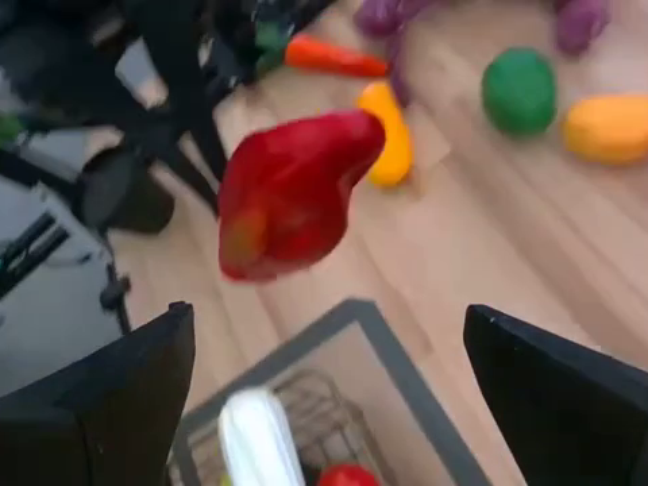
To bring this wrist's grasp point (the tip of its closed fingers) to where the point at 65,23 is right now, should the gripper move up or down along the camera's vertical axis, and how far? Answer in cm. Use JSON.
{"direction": "up", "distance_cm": 9.5}

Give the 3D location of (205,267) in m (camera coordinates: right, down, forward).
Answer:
(-0.156, 0.033, 0.567)

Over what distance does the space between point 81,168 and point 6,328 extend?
201.8 centimetres

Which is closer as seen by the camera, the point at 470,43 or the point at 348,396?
the point at 348,396

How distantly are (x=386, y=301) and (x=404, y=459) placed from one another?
0.477ft

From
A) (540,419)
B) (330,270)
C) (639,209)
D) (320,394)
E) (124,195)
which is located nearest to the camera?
(540,419)

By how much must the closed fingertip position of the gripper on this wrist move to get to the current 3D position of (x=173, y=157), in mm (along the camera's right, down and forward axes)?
(-62, -53, 57)

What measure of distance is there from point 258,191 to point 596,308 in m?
0.34

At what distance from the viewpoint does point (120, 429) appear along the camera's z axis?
6.7cm

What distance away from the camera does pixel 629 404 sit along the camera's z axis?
0.06 m

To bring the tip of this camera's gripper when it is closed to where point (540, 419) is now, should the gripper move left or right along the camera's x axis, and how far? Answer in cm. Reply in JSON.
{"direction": "right", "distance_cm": 3.6}

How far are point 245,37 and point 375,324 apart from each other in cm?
44.0

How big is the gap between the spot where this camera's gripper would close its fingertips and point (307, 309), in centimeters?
37.9

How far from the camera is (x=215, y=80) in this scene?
64.9 cm

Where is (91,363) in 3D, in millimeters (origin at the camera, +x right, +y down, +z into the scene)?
(-39, 20, 70)

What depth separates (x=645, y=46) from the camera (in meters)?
0.42

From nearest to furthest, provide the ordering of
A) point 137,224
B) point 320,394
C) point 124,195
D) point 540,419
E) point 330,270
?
point 540,419
point 320,394
point 330,270
point 124,195
point 137,224

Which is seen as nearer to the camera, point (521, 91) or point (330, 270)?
point (521, 91)

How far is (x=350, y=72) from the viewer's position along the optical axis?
55.7 centimetres

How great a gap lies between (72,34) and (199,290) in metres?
0.45

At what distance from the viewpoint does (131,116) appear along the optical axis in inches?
6.13

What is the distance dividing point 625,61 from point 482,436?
0.37 m

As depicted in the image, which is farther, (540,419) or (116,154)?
(116,154)

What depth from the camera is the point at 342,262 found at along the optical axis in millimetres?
484

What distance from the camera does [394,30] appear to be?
52.7cm

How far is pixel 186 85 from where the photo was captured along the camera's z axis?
0.16 m

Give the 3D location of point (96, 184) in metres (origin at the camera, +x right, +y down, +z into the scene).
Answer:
(-0.308, -0.079, 0.573)
